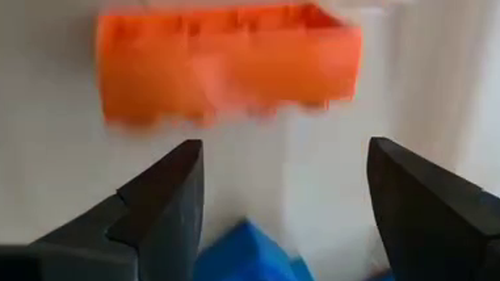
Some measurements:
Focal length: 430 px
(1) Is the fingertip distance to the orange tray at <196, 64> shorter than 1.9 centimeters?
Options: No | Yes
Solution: No
